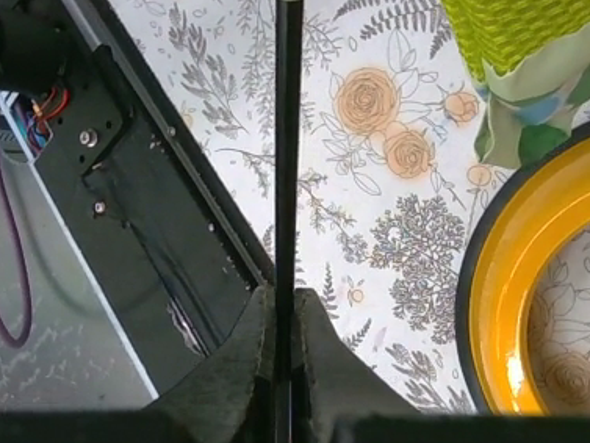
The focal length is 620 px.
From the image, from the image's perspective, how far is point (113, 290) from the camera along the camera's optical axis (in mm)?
479

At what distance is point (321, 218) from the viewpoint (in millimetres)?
384

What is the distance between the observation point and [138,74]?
0.457 meters

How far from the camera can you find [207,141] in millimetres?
426

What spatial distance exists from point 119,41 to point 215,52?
0.094 metres

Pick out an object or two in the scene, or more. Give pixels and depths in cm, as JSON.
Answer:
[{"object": "black rail", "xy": [118, 177], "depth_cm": 46.9}]

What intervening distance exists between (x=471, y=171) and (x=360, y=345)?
0.124m

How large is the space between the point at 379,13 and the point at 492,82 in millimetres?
225

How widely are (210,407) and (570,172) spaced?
0.261 metres

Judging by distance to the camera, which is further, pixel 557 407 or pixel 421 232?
pixel 421 232

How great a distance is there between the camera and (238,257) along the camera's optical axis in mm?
419

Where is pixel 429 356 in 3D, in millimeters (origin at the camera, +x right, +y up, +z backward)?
(77, -77, -353)

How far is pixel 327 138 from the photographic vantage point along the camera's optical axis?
1.242 feet

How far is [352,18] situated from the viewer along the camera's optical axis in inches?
14.37

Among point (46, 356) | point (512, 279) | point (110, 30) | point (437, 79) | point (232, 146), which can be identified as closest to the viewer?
point (512, 279)

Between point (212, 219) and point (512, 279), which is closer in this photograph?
point (512, 279)

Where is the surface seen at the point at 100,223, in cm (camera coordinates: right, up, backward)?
(-15.3, -0.1, -48.1)

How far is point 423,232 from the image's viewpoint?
35.1cm
